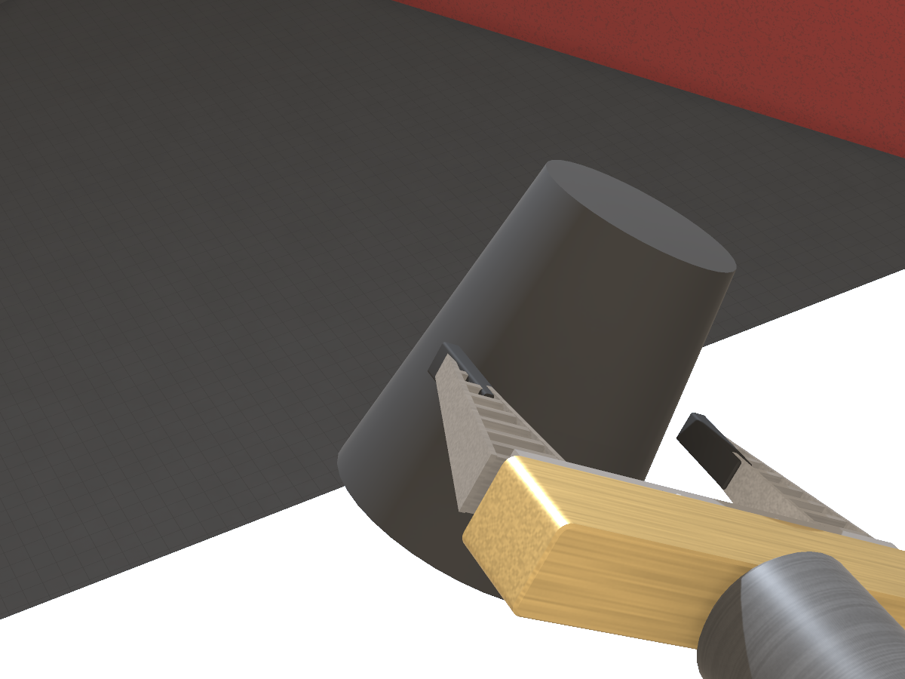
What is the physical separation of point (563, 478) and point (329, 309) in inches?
81.52

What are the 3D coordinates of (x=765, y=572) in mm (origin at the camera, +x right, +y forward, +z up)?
(71, 431, -53)

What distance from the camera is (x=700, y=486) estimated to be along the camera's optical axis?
0.916m

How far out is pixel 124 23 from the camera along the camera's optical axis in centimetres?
318.5

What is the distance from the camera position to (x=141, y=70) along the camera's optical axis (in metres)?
3.049

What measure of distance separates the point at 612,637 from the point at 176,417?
5.067ft

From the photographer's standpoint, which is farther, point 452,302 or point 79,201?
point 79,201

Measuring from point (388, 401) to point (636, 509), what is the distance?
0.116m

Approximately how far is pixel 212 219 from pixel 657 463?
1820mm

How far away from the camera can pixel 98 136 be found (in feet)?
9.479

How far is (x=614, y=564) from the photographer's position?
41.7 centimetres

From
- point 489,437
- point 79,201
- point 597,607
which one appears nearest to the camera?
point 597,607

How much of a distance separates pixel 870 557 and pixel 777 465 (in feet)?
1.456

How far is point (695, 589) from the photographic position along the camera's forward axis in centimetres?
43.2

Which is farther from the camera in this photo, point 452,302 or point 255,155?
point 255,155

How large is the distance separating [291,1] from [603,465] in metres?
2.781

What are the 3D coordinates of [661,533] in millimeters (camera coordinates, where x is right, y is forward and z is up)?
(47, 426, -43)

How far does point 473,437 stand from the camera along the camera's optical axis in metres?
0.448

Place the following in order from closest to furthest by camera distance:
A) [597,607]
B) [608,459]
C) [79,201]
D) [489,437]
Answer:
[597,607] < [489,437] < [608,459] < [79,201]

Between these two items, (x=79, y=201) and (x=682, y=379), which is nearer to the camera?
(x=682, y=379)

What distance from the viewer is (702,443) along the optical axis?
54.1cm

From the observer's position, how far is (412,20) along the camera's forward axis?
3122mm

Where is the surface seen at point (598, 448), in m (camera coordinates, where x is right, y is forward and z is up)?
(0.039, 0.506, -0.029)
